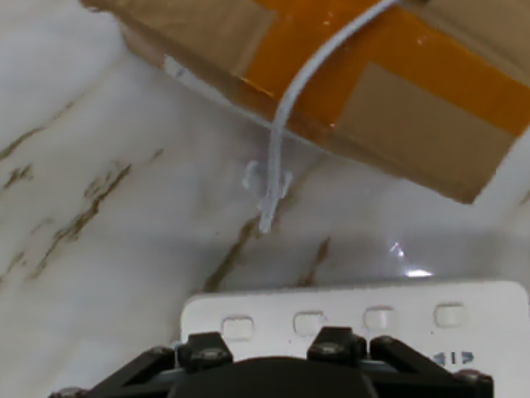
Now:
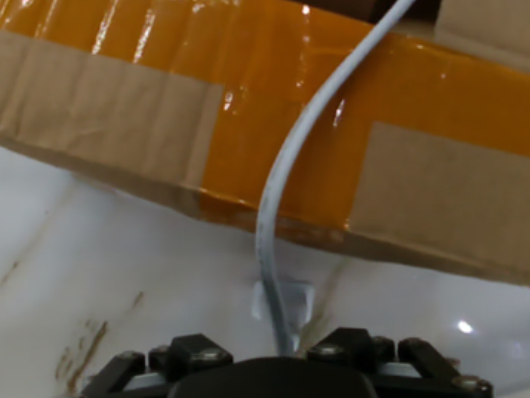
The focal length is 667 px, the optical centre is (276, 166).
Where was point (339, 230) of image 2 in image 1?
[327, 126]
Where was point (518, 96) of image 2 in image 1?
[465, 67]
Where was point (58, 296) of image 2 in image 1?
[98, 137]
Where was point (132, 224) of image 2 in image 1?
[165, 96]
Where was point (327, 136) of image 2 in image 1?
[336, 63]
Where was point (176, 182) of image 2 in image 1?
[227, 70]
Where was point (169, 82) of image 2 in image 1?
[239, 0]
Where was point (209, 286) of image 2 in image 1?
[213, 157]
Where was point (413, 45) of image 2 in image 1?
[406, 16]
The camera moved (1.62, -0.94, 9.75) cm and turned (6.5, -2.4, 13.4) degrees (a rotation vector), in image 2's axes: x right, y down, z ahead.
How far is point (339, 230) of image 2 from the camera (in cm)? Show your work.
Match in image 1: (327, 126)
Lens distortion: small
With the camera's turn undone = (327, 126) rotated by (-6.5, 2.4, -13.4) degrees = (353, 187)
Parallax in y = 187 − 230 = -43 px
Pixels from centre = 187 − 166 = 21 px
Depth = (focal length × move down − pixels from centre × move ahead) ÷ parallax = (667 × (-0.94) − 21 × 9.75) ÷ (-43) = (-626.98 − 204.75) ÷ (-43) = -831.73 ÷ (-43) = 19.3 cm
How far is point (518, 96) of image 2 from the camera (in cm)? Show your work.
Match in image 1: (465, 67)
Lens distortion: small
With the camera's turn undone = (465, 67) rotated by (-6.5, 2.4, -13.4) degrees = (473, 98)
Parallax in x = 473 − 518 = -45 px
Pixels from centre = 473 − 276 = 197 px
Depth = (focal length × move right − pixels from centre × move ahead) ÷ parallax = (667 × 1.62 − 197 × 9.75) ÷ (-45) = (1080.54 − 1920.75) ÷ (-45) = -840.21 ÷ (-45) = 18.7 cm
